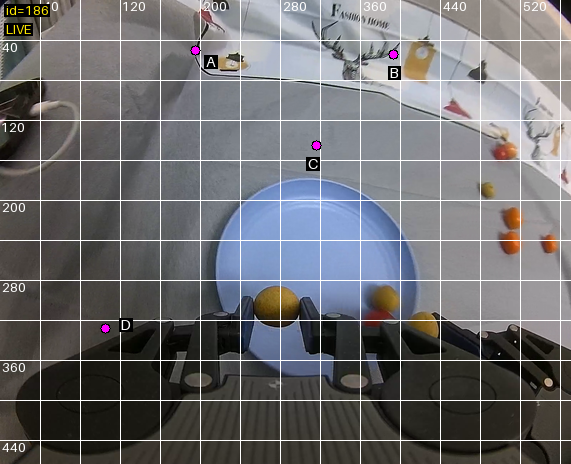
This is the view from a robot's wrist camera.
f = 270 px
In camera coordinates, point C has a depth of 12.9 inches.
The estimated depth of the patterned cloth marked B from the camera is 16.5 inches.
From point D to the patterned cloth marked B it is 25.5 inches.
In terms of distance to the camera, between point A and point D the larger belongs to point A.
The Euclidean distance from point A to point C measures 8.6 inches.
